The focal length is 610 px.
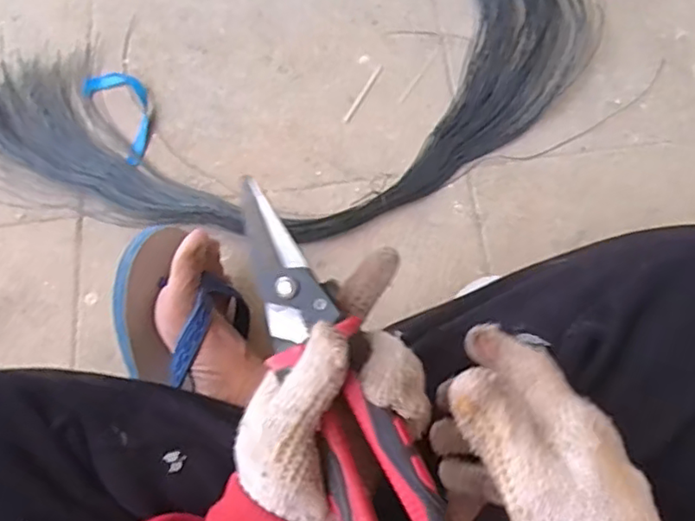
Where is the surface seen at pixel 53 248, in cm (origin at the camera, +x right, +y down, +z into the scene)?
(-30.7, -1.3, 65.9)

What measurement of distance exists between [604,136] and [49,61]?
62.5 centimetres

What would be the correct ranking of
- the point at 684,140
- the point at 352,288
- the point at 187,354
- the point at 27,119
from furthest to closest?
the point at 27,119, the point at 684,140, the point at 187,354, the point at 352,288

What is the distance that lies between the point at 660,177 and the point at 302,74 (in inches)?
15.64

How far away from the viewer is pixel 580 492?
25.7cm

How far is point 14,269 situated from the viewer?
660 mm

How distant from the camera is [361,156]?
649 mm

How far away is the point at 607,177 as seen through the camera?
1.996 feet

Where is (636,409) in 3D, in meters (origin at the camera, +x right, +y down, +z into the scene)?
(0.160, 0.083, 0.331)

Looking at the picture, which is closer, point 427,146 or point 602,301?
point 602,301

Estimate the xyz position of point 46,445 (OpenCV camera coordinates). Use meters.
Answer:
(-0.199, 0.122, 0.420)

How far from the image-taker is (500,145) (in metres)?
0.631

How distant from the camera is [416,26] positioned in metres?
0.692

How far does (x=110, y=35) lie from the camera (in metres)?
0.735

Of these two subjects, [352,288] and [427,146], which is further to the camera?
[427,146]

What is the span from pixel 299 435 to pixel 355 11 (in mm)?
548

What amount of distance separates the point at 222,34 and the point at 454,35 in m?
0.268

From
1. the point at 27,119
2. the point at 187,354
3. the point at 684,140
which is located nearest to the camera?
the point at 187,354

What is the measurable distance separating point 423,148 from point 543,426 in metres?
0.388

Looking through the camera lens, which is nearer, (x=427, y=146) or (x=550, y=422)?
(x=550, y=422)

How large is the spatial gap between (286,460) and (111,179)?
46.6 cm

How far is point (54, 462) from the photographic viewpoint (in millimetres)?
417

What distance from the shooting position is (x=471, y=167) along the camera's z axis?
62.7 cm
